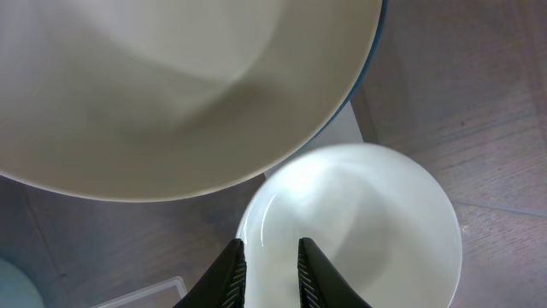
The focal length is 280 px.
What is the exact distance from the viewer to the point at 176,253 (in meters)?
0.187

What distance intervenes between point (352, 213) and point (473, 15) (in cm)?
16.8

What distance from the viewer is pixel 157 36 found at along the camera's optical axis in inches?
6.11

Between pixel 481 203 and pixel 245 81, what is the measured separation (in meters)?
0.196

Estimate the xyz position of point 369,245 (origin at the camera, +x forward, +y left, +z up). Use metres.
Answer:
(0.178, -0.061, -0.058)

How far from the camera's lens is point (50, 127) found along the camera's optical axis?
12.1 centimetres

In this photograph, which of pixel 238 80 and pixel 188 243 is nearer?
pixel 238 80

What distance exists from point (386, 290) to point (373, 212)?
0.155ft

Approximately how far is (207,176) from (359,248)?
115 mm

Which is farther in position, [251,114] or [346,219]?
[346,219]

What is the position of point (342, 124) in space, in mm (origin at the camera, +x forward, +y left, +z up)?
(193, -47, 21)

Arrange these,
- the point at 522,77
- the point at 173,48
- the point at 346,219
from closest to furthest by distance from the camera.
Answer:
the point at 173,48
the point at 346,219
the point at 522,77

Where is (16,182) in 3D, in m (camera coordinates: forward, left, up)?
(0.176, 0.165, -0.018)

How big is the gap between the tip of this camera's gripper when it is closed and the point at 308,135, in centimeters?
5.3

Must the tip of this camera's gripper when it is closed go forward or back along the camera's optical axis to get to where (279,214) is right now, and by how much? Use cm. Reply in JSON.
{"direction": "forward", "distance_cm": 7.7}

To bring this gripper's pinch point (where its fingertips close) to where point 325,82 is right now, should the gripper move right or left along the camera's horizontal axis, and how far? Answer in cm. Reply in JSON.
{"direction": "right", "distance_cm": 2.6}

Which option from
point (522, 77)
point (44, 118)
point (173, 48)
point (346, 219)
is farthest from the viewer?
point (522, 77)

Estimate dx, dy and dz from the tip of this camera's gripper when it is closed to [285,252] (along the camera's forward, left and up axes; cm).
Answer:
(7.7, -0.7, -2.7)

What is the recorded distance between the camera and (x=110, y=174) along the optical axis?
4.51 inches

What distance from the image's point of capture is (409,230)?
167mm

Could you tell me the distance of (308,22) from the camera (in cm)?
15.3

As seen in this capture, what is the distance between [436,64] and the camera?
0.198 metres

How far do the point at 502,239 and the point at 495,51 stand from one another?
141mm

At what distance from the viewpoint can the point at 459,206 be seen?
0.676ft

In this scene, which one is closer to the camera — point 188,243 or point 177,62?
point 177,62

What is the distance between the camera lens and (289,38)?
0.159 m

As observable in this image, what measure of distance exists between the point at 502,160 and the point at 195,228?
0.231 meters
